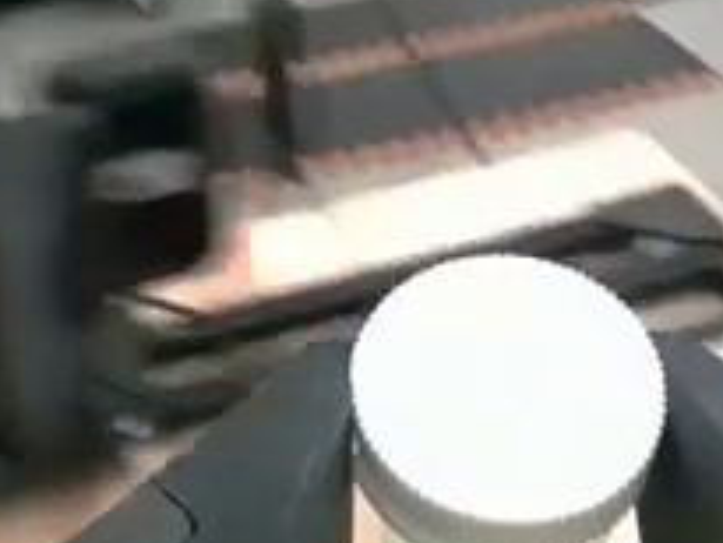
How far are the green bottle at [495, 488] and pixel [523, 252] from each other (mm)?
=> 550
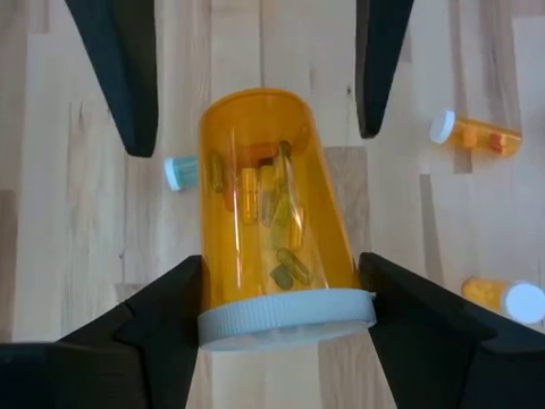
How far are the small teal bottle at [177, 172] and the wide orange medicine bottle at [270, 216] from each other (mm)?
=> 224
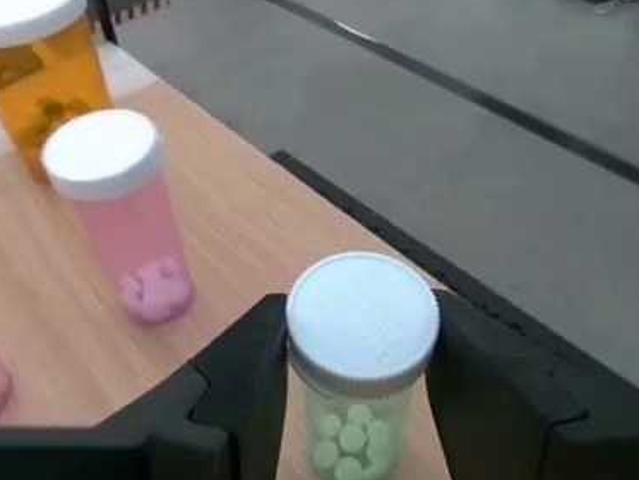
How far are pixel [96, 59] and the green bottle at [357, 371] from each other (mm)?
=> 156
